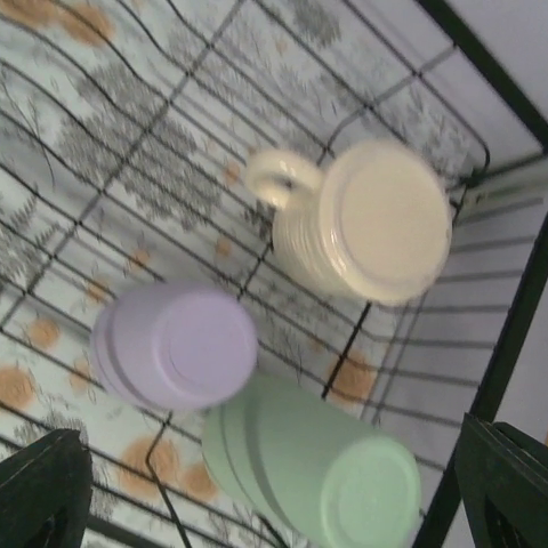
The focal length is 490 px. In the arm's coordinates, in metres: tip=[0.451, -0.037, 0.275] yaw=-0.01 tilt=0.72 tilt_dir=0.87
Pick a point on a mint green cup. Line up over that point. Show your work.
Mint green cup: pixel (315, 468)
Spot straight below the gripper: (131, 378)
Gap right in the image ≈ 0.079 m
Gap up in the image ≈ -0.044 m
Image right, in the arm's axes = (cos(yaw), sin(yaw)) = (cos(-0.01), sin(-0.01)) = (1.000, -0.010)
Image up, in the arm's axes = (-sin(yaw), cos(yaw)) = (0.010, 1.000)
Move = gap right × image right + gap up × image up = 0.079 × (1.000, -0.010) + (-0.044) × (0.010, 1.000) = (0.079, -0.045) m
New position = tip + move = (0.451, -0.037) + (0.079, -0.045) = (0.530, -0.082) m
Length of the move = √(0.079² + (-0.045)²) = 0.091 m
Lined up to begin with (within 0.02 m)? 0.091 ≥ 0.02, so no
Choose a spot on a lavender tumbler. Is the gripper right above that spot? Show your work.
Lavender tumbler: pixel (175, 346)
Spot straight below the gripper: (131, 378)
Gap right in the image ≈ 0.015 m
Gap up in the image ≈ 0.015 m
Image right, in the arm's axes = (cos(yaw), sin(yaw)) = (cos(-0.01), sin(-0.01)) = (1.000, -0.010)
Image up, in the arm's axes = (-sin(yaw), cos(yaw)) = (0.010, 1.000)
Move = gap right × image right + gap up × image up = 0.015 × (1.000, -0.010) + 0.015 × (0.010, 1.000) = (0.015, 0.015) m
New position = tip + move = (0.451, -0.037) + (0.015, 0.015) = (0.466, -0.022) m
Length of the move = √(0.015² + 0.015²) = 0.021 m
Lined up (within 0.02 m)? 0.021 ≥ 0.02, so no
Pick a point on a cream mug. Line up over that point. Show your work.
Cream mug: pixel (365, 223)
Spot straight below the gripper: (131, 378)
Gap right in the image ≈ 0.137 m
Gap up in the image ≈ 0.085 m
Image right, in the arm's axes = (cos(yaw), sin(yaw)) = (cos(-0.01), sin(-0.01)) = (1.000, -0.010)
Image up, in the arm's axes = (-sin(yaw), cos(yaw)) = (0.010, 1.000)
Move = gap right × image right + gap up × image up = 0.137 × (1.000, -0.010) + 0.085 × (0.010, 1.000) = (0.138, 0.084) m
New position = tip + move = (0.451, -0.037) + (0.138, 0.084) = (0.589, 0.047) m
Length of the move = √(0.138² + 0.084²) = 0.162 m
Lined up to begin with (within 0.02 m)? 0.162 ≥ 0.02, so no
